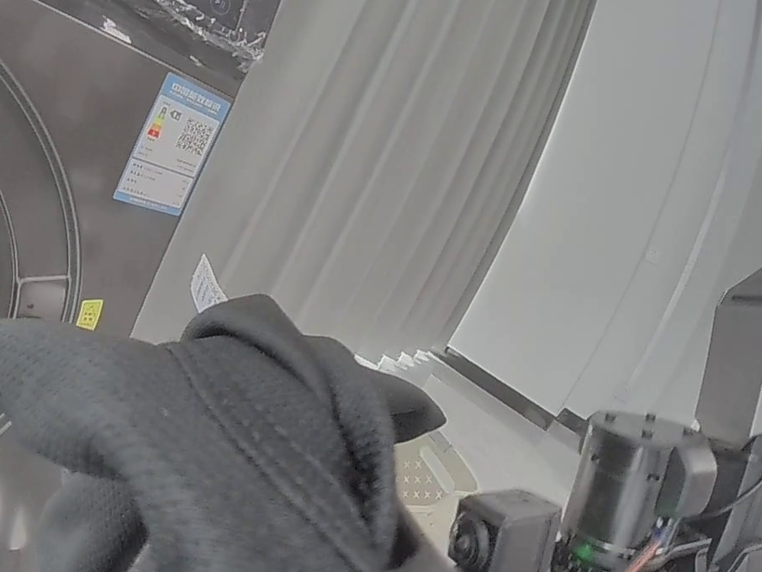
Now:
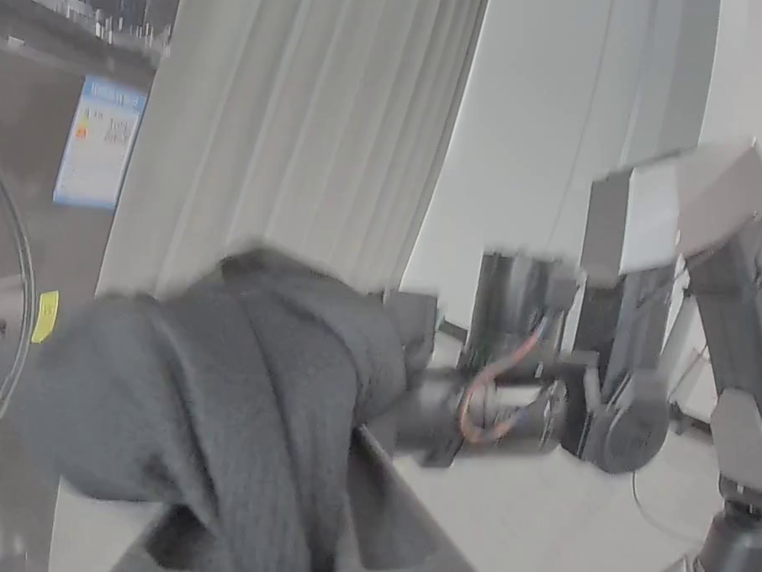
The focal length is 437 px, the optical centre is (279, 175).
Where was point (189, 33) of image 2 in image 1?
[279, 47]
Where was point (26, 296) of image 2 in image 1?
[68, 297]
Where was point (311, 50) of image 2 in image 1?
[397, 83]
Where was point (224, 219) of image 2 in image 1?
[285, 246]
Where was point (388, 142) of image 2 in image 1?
[463, 189]
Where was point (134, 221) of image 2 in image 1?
[195, 235]
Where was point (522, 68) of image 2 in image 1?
[608, 128]
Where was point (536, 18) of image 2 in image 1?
[627, 78]
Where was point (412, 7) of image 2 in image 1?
[503, 52]
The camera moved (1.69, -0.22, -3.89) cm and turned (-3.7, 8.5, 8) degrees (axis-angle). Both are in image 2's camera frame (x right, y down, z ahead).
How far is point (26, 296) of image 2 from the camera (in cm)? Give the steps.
Same point in image 1: (68, 297)
Lens distortion: too large to triangulate
Depth by eye ~ 35.9 cm
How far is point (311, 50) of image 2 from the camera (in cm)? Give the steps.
Same point in image 1: (397, 83)
Lens distortion: small
With the camera's turn undone = (397, 83) rotated by (3.7, -8.5, -8) degrees = (316, 45)
Disparity in x = 316 - 311 = 5 px, too small to triangulate
Depth by eye ~ 123.3 cm
